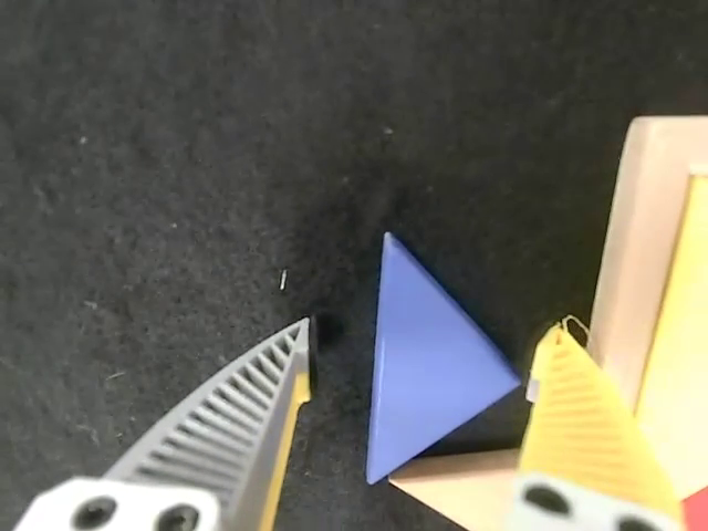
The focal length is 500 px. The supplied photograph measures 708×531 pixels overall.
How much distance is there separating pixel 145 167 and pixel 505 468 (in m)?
0.121

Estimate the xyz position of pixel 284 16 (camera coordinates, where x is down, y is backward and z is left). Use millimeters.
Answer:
(-54, -107, 15)

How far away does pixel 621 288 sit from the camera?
0.384 ft

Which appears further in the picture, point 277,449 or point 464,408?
point 464,408

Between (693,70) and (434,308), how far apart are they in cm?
7.7

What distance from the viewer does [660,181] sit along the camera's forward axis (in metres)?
0.108

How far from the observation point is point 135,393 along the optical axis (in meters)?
0.139

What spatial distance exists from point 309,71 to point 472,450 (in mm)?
109

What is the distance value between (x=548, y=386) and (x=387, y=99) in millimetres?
70

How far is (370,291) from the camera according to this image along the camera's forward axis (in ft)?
0.414

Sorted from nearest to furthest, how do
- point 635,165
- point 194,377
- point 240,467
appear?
1. point 240,467
2. point 635,165
3. point 194,377

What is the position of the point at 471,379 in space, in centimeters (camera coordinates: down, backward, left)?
(2.8, -12.6, -3.0)

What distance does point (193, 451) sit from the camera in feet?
0.279

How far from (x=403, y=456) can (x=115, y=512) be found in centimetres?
8.0

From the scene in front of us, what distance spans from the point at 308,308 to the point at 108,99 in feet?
0.220

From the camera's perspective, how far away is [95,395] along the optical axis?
0.139 m

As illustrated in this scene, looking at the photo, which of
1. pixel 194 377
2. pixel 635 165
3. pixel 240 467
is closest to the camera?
pixel 240 467

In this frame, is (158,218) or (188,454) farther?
(158,218)

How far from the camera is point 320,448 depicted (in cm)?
14.2

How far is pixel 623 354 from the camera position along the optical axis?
12.3 centimetres

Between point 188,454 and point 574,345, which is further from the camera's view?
point 574,345

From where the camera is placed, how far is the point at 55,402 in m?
0.141

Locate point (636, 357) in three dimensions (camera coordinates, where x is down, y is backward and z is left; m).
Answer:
(0.022, -0.123, -0.069)
